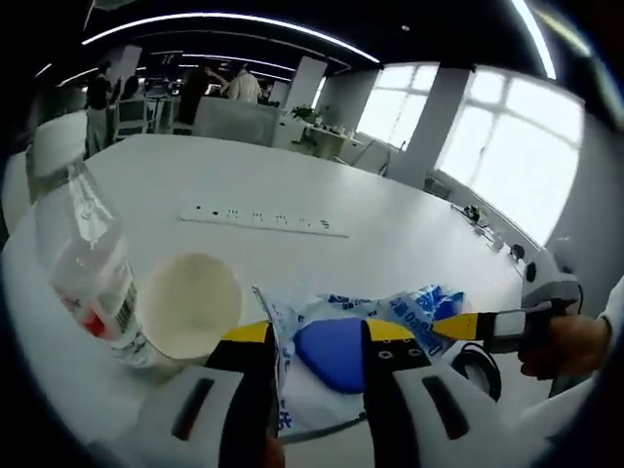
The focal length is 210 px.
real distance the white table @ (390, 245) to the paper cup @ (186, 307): 383mm
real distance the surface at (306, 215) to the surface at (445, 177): 2464mm
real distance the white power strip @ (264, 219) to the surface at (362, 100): 4776mm
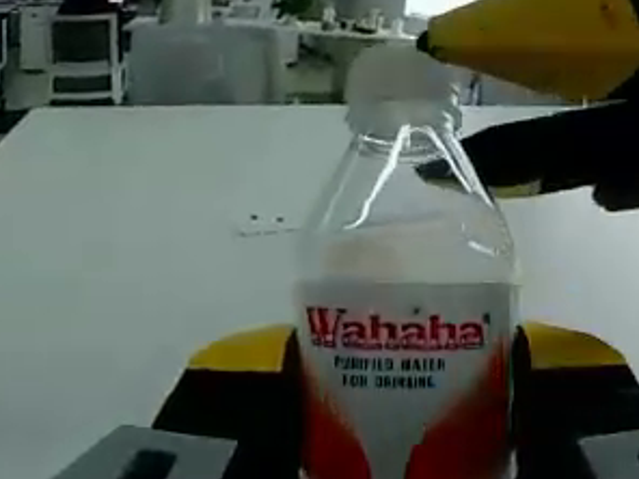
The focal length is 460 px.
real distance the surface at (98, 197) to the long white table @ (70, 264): 172mm
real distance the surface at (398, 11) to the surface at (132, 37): 4053mm
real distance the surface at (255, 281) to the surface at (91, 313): 177mm
